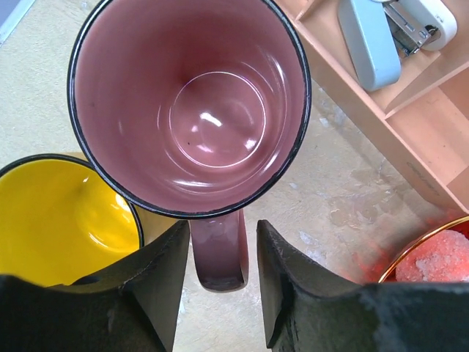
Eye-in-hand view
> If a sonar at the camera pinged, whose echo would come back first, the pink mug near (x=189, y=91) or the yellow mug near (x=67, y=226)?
The pink mug
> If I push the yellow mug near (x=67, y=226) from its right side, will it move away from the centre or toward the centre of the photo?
Away from the centre
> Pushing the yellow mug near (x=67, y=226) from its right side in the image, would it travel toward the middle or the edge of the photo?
The edge
